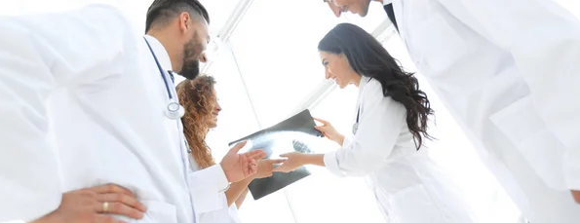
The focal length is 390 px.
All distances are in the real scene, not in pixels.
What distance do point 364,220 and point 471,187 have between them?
769 mm

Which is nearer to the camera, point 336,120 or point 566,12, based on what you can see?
point 566,12

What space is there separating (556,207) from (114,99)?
959mm

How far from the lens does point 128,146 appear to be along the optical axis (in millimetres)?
775

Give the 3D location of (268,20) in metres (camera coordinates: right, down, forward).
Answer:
(-0.18, -0.76, 3.24)

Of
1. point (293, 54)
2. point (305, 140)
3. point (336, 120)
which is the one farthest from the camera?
point (293, 54)

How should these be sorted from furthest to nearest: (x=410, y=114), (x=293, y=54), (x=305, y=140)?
(x=293, y=54) > (x=305, y=140) > (x=410, y=114)

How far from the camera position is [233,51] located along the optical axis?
139 inches

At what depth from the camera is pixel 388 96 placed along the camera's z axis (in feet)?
4.71

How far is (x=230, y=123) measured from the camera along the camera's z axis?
3.62 metres

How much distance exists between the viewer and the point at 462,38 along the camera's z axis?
2.94 ft

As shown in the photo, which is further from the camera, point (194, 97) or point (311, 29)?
point (311, 29)

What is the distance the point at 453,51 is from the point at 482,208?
3.16 ft

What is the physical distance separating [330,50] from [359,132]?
0.46 meters

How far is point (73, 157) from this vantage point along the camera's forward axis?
2.37 ft

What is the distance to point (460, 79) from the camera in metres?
0.90

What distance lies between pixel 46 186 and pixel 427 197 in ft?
3.64

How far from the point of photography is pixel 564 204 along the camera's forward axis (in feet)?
2.67

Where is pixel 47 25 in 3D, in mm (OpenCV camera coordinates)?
(-447, -158, 712)

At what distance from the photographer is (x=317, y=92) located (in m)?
2.66

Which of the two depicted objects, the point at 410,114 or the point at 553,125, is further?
the point at 410,114

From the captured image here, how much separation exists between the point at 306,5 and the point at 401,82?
155 cm

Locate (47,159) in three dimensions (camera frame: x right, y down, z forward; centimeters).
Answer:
(-38, 7, 61)
